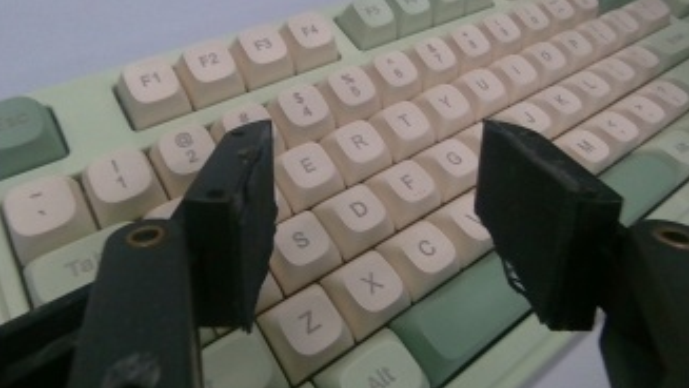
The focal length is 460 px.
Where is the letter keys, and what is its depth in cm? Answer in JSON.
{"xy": [380, 203], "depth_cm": 12.9}
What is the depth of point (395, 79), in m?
0.157
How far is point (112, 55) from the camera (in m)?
0.194
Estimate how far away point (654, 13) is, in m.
0.214
